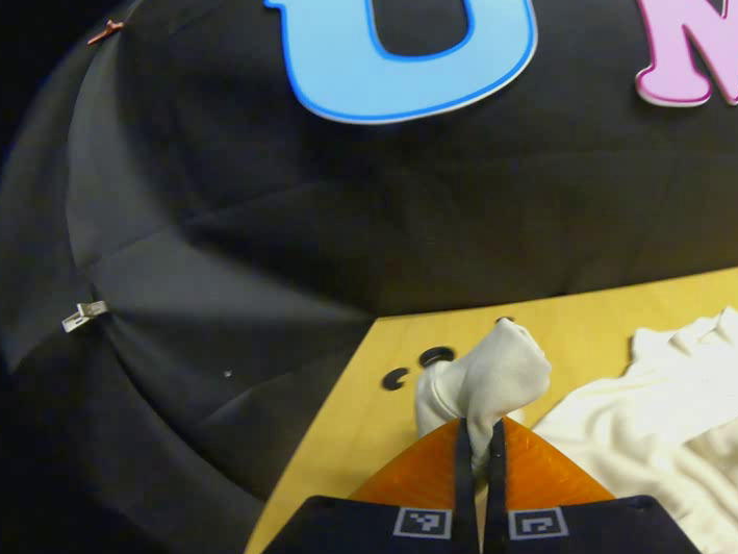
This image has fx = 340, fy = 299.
**How far off is pixel <592, 187> from pixel <590, 287> in centimetres? Answer in JSON.**
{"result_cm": 18.5}

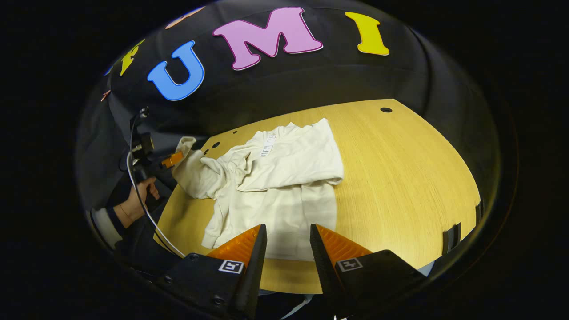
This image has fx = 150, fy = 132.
**How far off is pixel <302, 265> from pixel <196, 82> in centimetres? Answer in JSON.**
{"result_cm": 77.5}

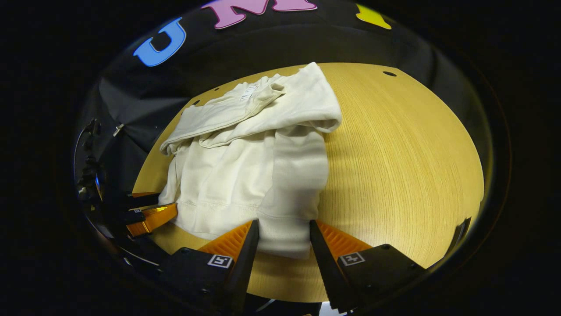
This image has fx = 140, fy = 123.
**How far off is pixel <373, 243> from pixel <177, 240> in centimetres? Answer in JSON.**
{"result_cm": 30.0}

